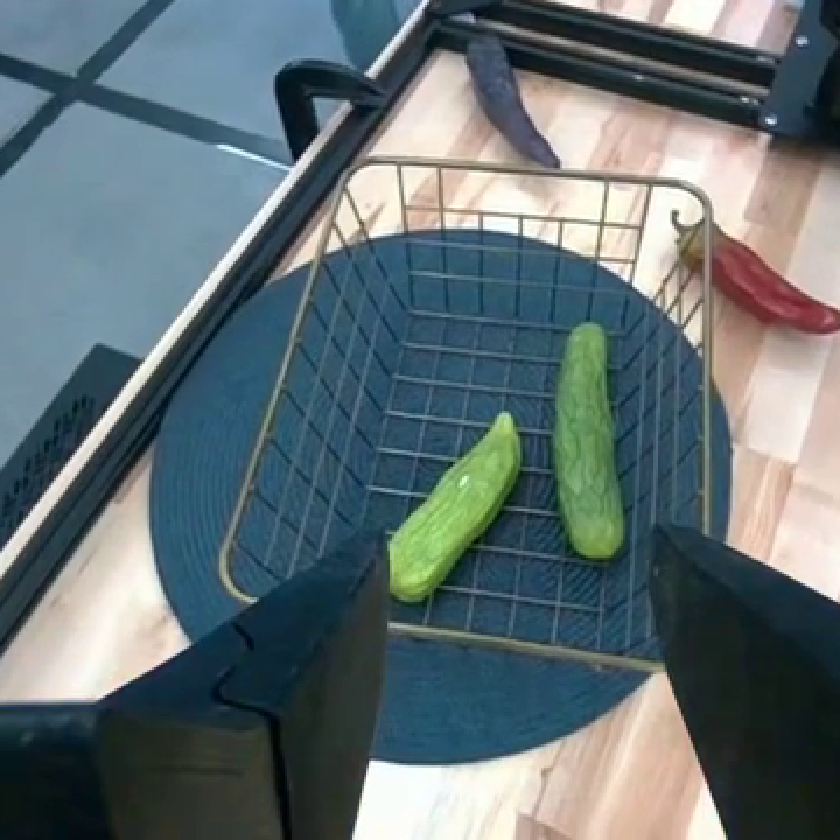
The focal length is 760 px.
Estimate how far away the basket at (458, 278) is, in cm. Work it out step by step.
Actual span ≈ 29.8 cm
Edge pixels: (281, 368), (706, 433)
Span in pixels = √((706 - 281)² + (433 - 368)²) = 430 px
Depth = focal length × actual span / span in pixels = 760 × 29.8 / 430 = 52.7 cm
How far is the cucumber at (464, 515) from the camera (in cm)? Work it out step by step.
Actual span ≈ 3.9 cm
Edge pixels: (433, 490), (483, 531)
Span in pixels = √((483 - 433)² + (531 - 490)²) = 65 px
Depth = focal length × actual span / span in pixels = 760 × 3.9 / 65 = 45.6 cm
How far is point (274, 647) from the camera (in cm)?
6.9
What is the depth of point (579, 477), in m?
0.45
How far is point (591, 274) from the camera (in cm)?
57.2
